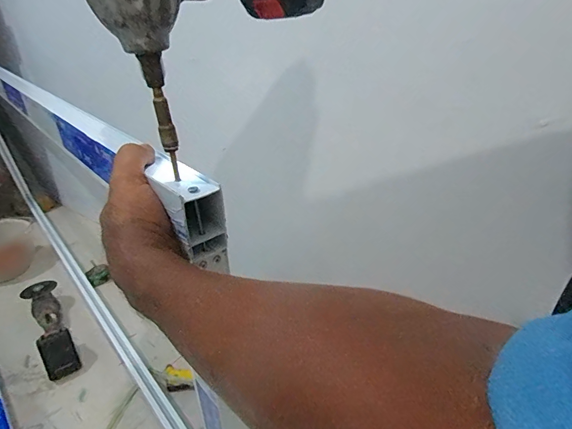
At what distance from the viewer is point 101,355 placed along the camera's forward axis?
40.35 inches

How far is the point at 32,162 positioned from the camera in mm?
1730

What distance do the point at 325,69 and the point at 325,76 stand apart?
13 millimetres

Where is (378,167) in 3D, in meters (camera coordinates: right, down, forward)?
(0.200, -0.101, 0.778)

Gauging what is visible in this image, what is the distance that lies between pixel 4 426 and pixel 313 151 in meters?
0.929

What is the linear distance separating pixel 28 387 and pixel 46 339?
13.1 centimetres

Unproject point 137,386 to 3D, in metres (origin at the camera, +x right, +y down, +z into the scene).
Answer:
(-0.380, 0.441, 0.922)

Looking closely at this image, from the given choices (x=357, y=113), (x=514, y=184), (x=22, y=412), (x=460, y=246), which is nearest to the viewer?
(x=514, y=184)

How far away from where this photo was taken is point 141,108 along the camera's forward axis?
6.358 feet

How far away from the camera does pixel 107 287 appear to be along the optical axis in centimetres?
126.8

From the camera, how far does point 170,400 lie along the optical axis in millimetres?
873

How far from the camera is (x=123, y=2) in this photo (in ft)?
0.698

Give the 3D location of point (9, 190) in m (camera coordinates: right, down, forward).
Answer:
(-1.268, -0.113, 1.649)

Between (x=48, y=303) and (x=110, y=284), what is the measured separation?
0.191m

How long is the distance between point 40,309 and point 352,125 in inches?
42.50

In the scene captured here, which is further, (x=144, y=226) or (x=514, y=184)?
(x=514, y=184)

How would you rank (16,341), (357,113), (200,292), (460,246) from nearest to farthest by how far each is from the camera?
(200,292)
(460,246)
(357,113)
(16,341)

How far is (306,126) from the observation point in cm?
84.9

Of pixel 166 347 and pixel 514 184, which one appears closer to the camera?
pixel 514 184

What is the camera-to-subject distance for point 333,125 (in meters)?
0.821

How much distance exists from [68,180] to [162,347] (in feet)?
3.375

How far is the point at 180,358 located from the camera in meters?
1.005

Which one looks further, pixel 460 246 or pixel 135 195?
pixel 460 246
